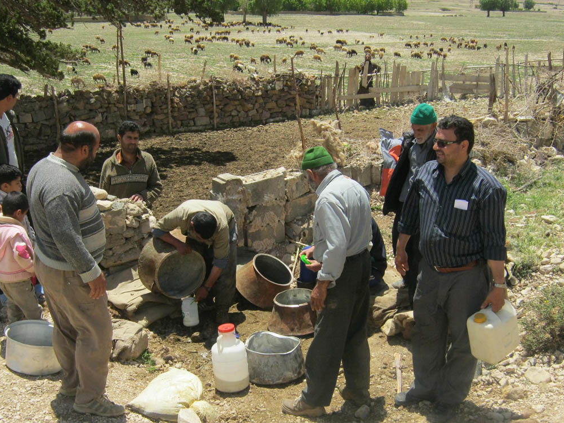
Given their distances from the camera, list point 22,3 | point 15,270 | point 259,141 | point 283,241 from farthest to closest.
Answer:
1. point 259,141
2. point 22,3
3. point 283,241
4. point 15,270

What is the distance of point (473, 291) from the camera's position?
11.2 feet

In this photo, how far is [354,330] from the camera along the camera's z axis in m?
3.75

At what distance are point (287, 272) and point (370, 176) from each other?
293 centimetres

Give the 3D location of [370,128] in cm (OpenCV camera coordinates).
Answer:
(211, -200, 1296)

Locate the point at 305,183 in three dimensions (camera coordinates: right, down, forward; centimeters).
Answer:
(30, -36, 698)

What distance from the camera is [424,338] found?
3.63 m

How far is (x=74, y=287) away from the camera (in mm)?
3154

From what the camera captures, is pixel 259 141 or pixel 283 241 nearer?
pixel 283 241

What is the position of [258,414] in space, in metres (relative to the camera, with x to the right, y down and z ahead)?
(-0.17, 1.46, 3.85)

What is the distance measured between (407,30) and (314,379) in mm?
66814

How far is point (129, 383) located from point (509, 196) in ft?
19.5

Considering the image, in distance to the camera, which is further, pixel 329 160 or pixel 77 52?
pixel 77 52

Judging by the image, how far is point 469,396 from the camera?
391cm

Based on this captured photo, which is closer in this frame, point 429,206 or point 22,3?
point 429,206

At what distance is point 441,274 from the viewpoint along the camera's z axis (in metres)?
3.45

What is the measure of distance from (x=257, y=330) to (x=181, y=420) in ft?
5.33

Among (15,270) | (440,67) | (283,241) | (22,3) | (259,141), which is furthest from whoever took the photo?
(440,67)

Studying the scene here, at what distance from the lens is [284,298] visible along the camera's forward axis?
508 cm

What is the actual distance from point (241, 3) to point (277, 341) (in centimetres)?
7995

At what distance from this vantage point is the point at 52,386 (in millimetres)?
3732

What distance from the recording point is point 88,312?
127 inches

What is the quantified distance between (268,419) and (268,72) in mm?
13264
